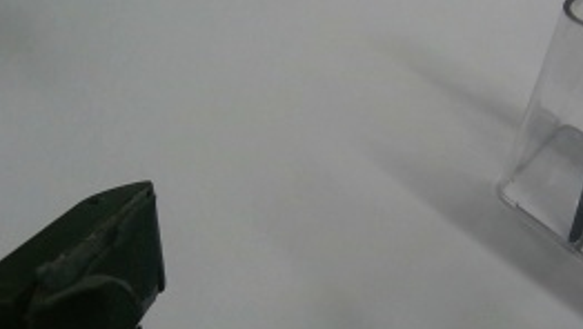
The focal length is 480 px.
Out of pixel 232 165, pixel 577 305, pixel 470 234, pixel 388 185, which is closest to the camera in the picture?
pixel 577 305

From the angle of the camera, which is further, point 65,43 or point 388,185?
point 65,43

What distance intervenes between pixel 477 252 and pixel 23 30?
307mm

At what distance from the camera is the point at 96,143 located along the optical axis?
26.8 centimetres

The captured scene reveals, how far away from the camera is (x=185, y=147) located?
0.840 ft

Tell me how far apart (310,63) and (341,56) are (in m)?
0.018

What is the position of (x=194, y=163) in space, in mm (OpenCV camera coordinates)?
(-48, 0, 250)

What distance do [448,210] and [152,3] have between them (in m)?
0.234

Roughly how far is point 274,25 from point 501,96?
0.140 metres

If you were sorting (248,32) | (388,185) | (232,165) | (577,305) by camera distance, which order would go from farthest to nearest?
1. (248,32)
2. (232,165)
3. (388,185)
4. (577,305)

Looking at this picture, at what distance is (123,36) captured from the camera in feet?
1.026

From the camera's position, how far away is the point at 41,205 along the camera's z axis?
0.250 metres

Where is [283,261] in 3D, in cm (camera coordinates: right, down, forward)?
(-0.3, 4.2, 21.1)

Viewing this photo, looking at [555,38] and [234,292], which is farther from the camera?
[234,292]

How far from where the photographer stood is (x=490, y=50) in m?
0.263

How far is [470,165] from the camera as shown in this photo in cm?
22.2

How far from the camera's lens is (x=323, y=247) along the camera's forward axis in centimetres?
21.2

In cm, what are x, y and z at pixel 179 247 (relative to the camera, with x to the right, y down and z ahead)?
(-5.0, 3.8, 22.4)

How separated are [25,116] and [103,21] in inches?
3.14

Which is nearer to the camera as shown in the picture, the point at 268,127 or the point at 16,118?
the point at 268,127

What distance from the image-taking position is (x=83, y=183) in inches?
9.99

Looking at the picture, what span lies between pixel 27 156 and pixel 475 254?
23.1cm

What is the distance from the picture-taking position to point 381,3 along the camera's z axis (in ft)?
0.975
